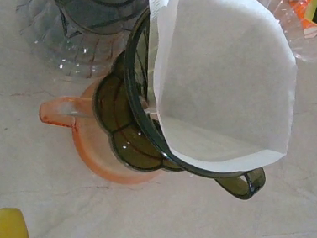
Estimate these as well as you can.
### how far forward along the approach axis is the orange cup at 92,150 relative to the finger tips
Reply in plain English.
Still 17.1 centimeters.

### Sighting down the gripper, is the dark smoky dripper at 122,121 within 3 centimeters of that line? Return a boolean.
False

### Is the white paper coffee filter at 227,79 within a radius of 22 centimeters around the gripper fingertips? Return a boolean.
True

### How far must I translate sideways so my jaws align with the orange cup at 92,150? Reply in plain English.
Approximately 8.3 centimeters left.

### What's the depth of the dark smoky dripper at 122,121 in this frame? Reply in plain English.
Depth: 22.6 centimeters.

